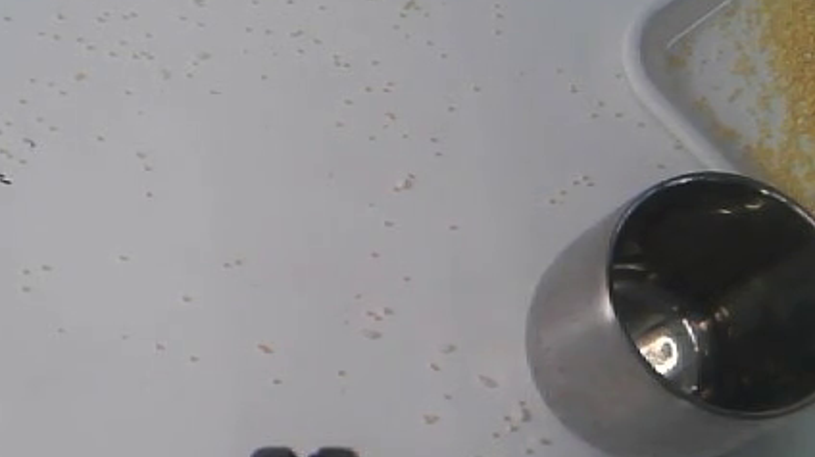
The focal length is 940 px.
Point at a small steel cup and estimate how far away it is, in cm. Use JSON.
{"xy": [691, 319], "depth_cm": 31.2}
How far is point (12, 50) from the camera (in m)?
0.35
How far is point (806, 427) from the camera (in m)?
0.32
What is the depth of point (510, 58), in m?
0.37
